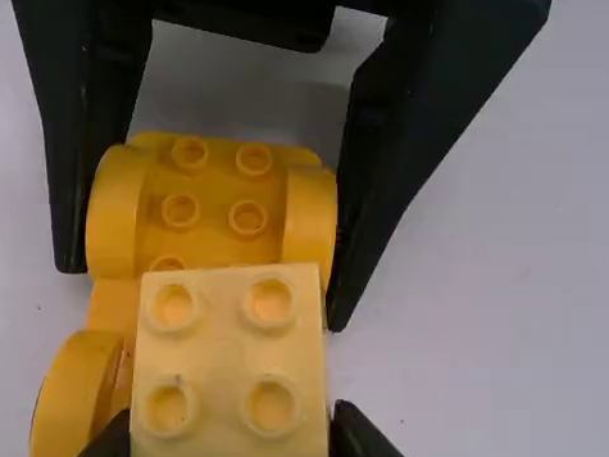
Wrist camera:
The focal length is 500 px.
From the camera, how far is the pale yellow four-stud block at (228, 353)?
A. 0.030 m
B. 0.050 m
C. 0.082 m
C

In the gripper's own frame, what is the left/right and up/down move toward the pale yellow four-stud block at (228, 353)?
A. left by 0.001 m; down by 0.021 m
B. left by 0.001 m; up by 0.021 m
B

